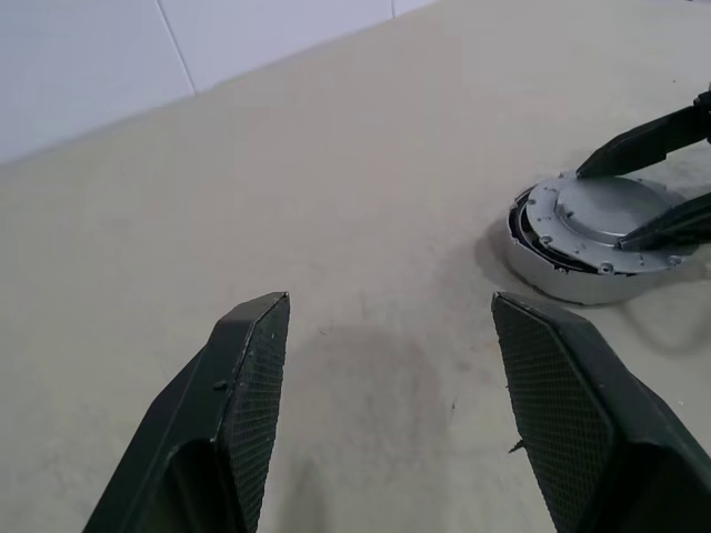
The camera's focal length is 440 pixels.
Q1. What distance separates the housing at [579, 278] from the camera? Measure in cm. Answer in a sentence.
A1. In this image, the depth of the housing at [579, 278] is roughly 23.0 centimetres.

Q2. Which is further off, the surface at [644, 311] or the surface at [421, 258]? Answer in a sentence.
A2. Out of the surface at [644, 311] and the surface at [421, 258], the one further from the camera is the surface at [421, 258].

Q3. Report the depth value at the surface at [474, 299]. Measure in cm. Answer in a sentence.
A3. The distance between the lens and the surface at [474, 299] is 25.7 centimetres.

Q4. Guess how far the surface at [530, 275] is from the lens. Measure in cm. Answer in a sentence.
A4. The surface at [530, 275] lies at roughly 25.2 centimetres from the camera.

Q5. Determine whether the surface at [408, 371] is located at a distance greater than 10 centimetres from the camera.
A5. Yes.

